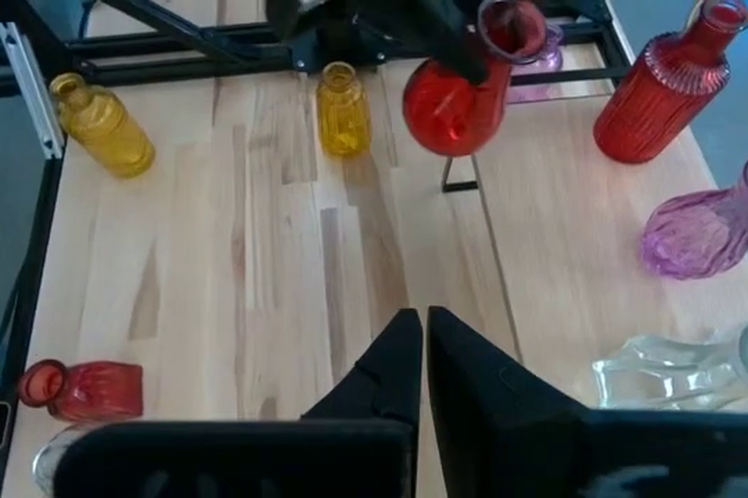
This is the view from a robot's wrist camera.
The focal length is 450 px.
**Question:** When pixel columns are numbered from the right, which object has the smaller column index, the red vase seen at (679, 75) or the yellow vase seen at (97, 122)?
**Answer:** the red vase

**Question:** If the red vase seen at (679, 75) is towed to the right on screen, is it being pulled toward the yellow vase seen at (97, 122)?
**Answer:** no

